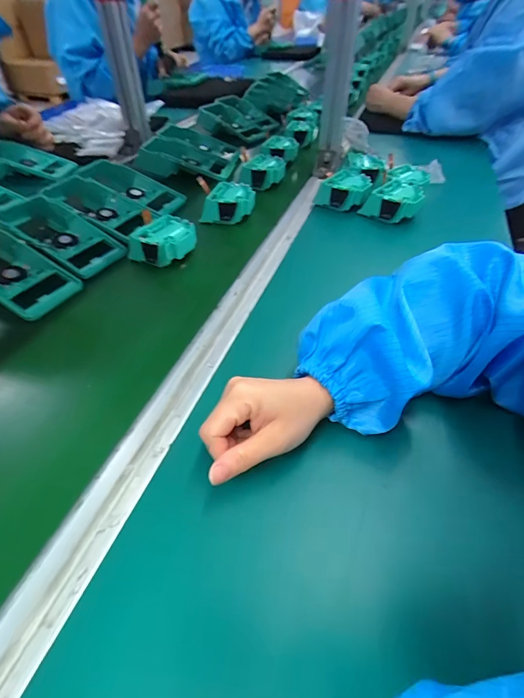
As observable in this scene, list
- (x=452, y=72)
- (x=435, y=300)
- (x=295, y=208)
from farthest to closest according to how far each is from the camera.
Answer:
(x=452, y=72), (x=295, y=208), (x=435, y=300)

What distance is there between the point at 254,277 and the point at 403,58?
2035 millimetres

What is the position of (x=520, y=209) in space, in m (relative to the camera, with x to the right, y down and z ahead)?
(0.698, -0.377, 0.987)

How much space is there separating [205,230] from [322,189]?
0.654ft

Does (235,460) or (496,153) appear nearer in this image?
(235,460)

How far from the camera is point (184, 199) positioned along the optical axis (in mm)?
644

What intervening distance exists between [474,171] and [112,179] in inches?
32.07

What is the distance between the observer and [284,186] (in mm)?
702

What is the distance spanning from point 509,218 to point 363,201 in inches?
25.90

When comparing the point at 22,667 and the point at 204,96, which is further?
the point at 204,96

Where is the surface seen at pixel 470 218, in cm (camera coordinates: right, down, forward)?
(54.7, -34.3, 95.9)

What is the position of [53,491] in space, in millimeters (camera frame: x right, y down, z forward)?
(-426, 292, 750)

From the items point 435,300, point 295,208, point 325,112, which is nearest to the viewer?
point 435,300

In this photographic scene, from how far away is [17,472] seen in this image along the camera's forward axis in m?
0.708

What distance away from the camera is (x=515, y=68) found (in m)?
0.737

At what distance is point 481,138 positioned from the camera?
2.847ft

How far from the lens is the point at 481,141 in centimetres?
86.8

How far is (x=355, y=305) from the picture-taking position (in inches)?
11.61

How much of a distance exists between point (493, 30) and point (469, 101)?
118 mm

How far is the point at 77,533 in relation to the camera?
0.829ft

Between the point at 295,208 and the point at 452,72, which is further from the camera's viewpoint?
the point at 452,72

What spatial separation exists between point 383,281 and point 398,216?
24.1 centimetres

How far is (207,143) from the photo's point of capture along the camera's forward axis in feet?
2.586
